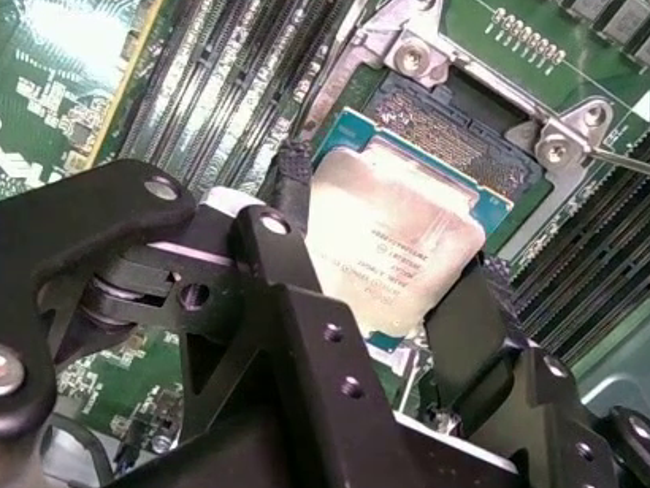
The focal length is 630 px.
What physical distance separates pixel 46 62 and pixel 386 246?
0.331 feet

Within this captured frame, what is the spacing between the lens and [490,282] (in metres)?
0.14

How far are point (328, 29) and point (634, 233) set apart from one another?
0.350ft

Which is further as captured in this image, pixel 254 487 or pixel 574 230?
pixel 574 230

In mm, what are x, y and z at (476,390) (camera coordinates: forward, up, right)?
(127, -30, 31)

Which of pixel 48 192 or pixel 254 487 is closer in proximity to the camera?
pixel 254 487

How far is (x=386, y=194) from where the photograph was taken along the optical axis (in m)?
0.14

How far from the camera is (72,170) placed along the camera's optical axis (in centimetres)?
18.2

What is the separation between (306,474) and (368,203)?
0.08 m

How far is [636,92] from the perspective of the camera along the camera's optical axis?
0.543ft

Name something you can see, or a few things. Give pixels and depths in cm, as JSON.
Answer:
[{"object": "socket", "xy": [455, 127], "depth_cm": 16.8}]

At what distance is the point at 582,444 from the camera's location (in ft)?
0.30

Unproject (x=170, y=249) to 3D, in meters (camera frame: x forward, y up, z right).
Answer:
(0.100, -0.001, -0.024)

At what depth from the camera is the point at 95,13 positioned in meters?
0.16

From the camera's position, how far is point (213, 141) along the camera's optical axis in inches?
6.82

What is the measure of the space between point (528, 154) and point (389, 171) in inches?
2.12

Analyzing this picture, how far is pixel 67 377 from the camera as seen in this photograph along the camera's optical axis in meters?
0.22

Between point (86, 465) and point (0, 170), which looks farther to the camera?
point (86, 465)
